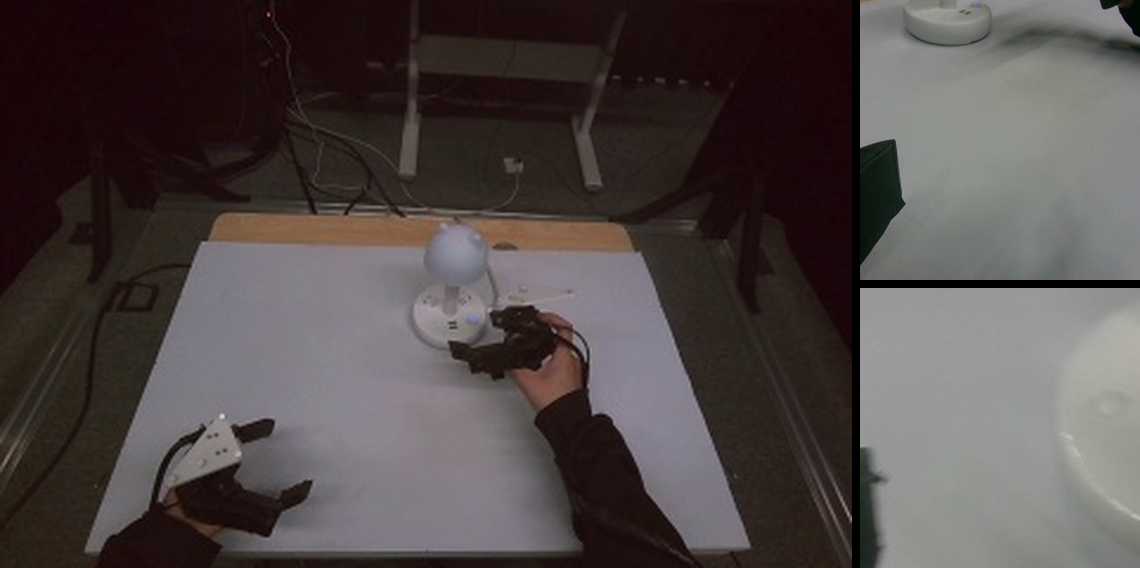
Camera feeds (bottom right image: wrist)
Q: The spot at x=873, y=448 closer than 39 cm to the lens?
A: yes
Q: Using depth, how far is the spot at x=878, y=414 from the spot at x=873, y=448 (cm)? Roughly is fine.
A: 2
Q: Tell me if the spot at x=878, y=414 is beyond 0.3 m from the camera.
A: no
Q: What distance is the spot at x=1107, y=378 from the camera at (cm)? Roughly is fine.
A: 18
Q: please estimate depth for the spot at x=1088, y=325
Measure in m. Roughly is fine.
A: 0.25
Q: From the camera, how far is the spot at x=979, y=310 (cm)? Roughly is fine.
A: 27
